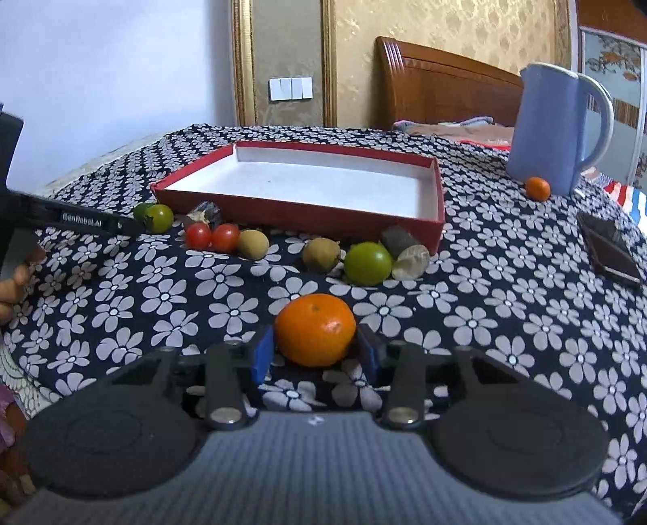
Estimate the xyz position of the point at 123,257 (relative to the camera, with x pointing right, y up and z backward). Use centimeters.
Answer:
(-18.9, -0.1, -25.5)

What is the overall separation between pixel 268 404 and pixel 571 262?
0.320 metres

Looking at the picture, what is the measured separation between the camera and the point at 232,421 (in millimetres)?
54

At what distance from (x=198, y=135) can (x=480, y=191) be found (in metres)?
0.697

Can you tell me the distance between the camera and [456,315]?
0.185 meters

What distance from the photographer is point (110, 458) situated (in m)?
0.036

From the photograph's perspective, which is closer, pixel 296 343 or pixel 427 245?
pixel 296 343

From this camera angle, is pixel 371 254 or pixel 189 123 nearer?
pixel 371 254

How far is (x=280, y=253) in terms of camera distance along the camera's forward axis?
26.9 cm

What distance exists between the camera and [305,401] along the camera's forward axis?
0.463 feet

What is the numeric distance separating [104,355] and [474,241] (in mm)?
331

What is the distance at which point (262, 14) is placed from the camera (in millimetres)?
853

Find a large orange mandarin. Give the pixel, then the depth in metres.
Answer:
[316,329], 0.125 metres

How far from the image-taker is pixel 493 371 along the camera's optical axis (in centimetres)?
7.0

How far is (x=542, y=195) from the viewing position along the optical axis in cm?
35.6

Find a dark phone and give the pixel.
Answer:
(613, 253)

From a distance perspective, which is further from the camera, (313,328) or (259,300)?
(259,300)

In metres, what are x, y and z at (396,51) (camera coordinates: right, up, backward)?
(0.366, 0.922, -1.092)

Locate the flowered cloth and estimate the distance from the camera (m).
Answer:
(506, 323), 0.175 m

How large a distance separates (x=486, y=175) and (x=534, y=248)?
240 mm
